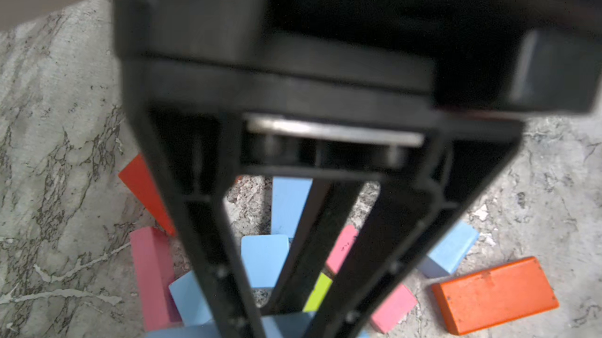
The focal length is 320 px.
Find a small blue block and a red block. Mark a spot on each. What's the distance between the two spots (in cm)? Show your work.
Small blue block: pixel (447, 254), depth ≈ 17.9 cm
Red block: pixel (154, 266), depth ≈ 19.4 cm
Gap in the image plane ≈ 17.2 cm
Depth gap = 19.4 - 17.9 = 1.5 cm
Straight-line distance = √(gap in the image plane² + depth gap²) = √(17.2² + 1.5²) = 17.3 cm
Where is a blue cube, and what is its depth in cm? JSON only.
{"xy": [288, 207], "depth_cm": 20.9}
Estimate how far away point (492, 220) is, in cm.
20.8
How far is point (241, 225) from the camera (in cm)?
22.4
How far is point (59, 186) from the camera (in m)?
0.248
